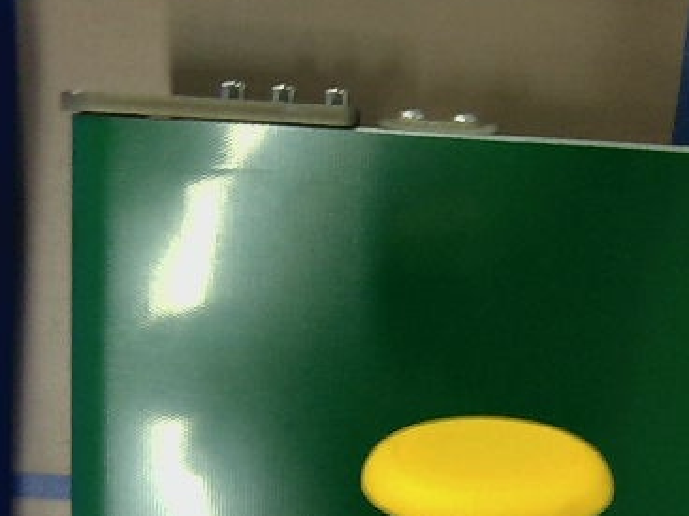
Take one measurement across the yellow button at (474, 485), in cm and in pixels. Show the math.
Actual size ≈ 4.3 cm
Edges: (364, 473), (609, 500)
Size in pixels = √((609 - 364)² + (500 - 473)²) = 246 px
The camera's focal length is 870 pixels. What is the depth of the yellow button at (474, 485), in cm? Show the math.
Depth = focal length × actual size / size in pixels = 870 × 4.3 / 246 = 15.2 cm
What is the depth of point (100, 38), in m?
0.28
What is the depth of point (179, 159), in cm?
21.9
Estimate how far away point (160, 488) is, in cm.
23.3
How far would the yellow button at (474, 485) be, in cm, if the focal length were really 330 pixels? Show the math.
Depth = focal length × actual size / size in pixels = 330 × 4.3 / 246 = 5.8 cm
